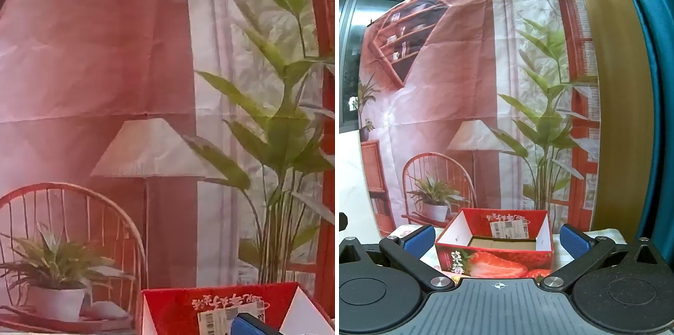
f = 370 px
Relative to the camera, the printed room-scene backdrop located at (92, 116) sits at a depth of 813 millimeters.
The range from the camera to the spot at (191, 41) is 772 millimeters.
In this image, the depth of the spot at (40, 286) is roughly 827 millimeters.
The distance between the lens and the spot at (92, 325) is 822 millimeters.
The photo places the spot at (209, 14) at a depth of 759 millimeters.
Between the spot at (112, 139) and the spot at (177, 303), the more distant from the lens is the spot at (112, 139).
